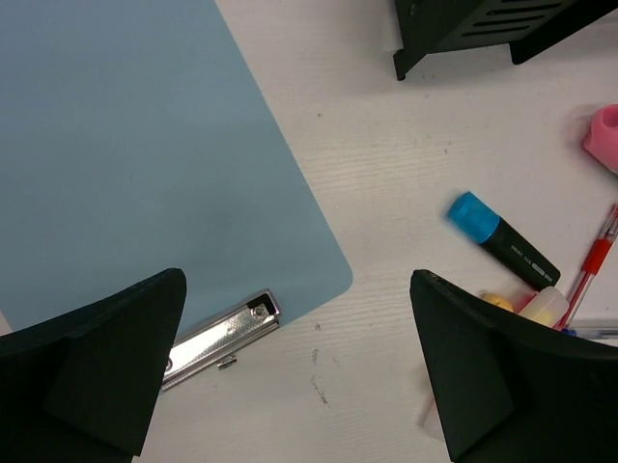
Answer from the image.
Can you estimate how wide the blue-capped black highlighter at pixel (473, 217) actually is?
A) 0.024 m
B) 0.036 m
A) 0.024 m

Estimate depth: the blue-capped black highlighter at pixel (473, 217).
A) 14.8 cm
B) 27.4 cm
B) 27.4 cm

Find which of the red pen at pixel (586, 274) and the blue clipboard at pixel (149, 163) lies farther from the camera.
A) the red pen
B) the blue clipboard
A) the red pen

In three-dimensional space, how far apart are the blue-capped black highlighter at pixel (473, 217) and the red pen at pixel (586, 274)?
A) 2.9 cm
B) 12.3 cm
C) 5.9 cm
B) 12.3 cm

